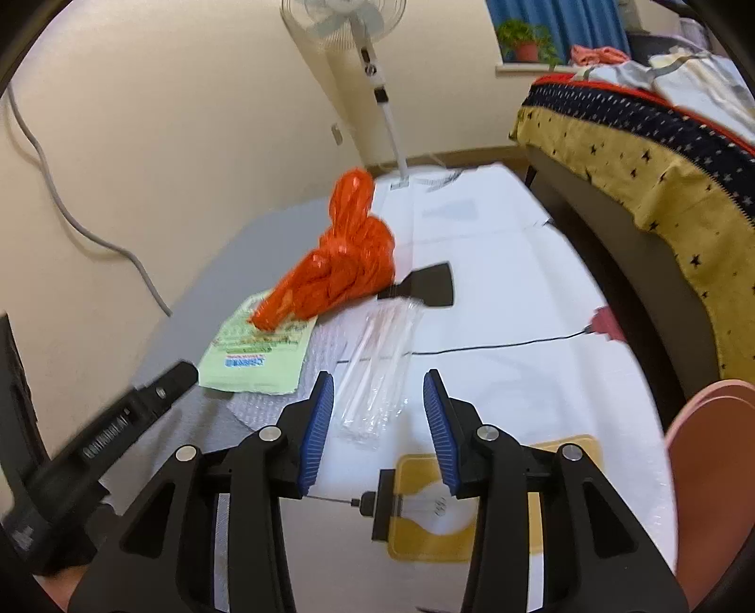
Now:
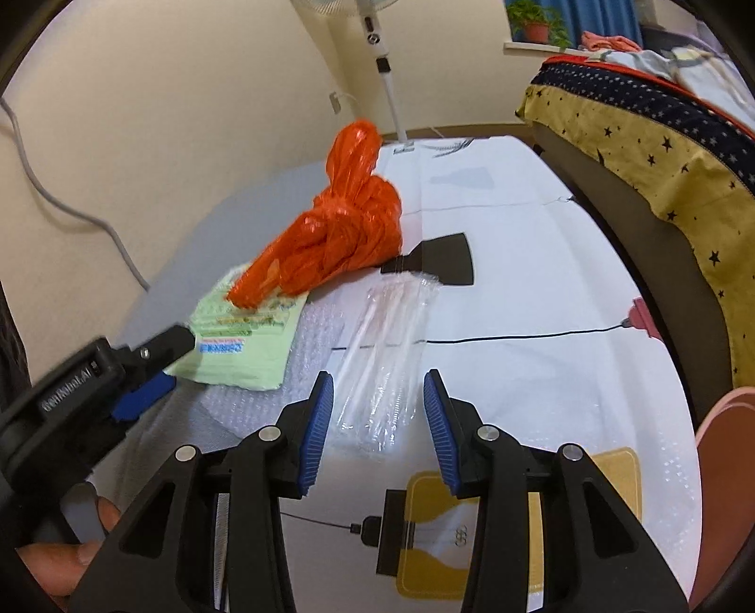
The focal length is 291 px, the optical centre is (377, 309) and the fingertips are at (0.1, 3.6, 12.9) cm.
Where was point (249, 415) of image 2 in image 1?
[270, 415]
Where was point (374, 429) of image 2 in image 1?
[370, 421]
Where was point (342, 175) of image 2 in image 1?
[342, 218]
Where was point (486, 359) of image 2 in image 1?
[461, 366]
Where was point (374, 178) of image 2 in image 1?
[369, 218]
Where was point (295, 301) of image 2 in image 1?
[306, 324]
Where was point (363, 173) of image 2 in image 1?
[360, 215]
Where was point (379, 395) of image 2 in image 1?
[374, 395]
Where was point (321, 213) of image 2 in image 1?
[325, 251]
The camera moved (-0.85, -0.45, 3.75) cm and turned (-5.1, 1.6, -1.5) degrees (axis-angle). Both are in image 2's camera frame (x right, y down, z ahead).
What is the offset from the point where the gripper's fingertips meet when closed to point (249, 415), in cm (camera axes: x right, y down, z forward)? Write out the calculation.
In image 1: (270, 415)
Lens distortion: large, but it mostly cancels out here
With the camera's turn undone = (270, 415) rotated by (5.1, -1.6, 1.5) degrees = (261, 385)
Disparity in y = 385 − 415 = -30 px
Pixels from centre = 385 − 309 = 76 px
Depth = (focal length × move down − pixels from centre × move ahead) / disparity = (291 × (-0.45) − 76 × 3.75) / (-30) = (-130.95 − 285) / (-30) = -415.95 / (-30) = 13.9 cm
Right of the camera ≈ -6.9 cm
Down from the camera ≈ 5.7 cm
From the fingertips = (right, down, depth) − fingertips = (-6.9, 5.7, 13.9) − (0.1, 3.6, 12.9) = (-7.0, 2.1, 1.0) cm
Between the fingers? no
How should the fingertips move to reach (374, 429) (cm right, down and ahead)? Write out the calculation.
In image 1: (370, 421)
Lens distortion: small
With the camera's turn undone = (370, 421) rotated by (5.1, -1.6, 1.5) degrees = (360, 392)
Disparity in y = 392 − 429 = -37 px
Pixels from centre = 392 − 309 = 83 px
Depth = (focal length × move down − pixels from centre × move ahead) / disparity = (291 × (-0.45) − 83 × 3.75) / (-37) = (-130.95 − 311.25) / (-37) = -442.2 / (-37) = 12.0 cm
Right of the camera ≈ -0.1 cm
Down from the camera ≈ 5.2 cm
From the fingertips = (right, down, depth) − fingertips = (-0.1, 5.2, 12.0) − (0.1, 3.6, 12.9) = (-0.2, 1.6, -0.9) cm
Between the fingers? maybe
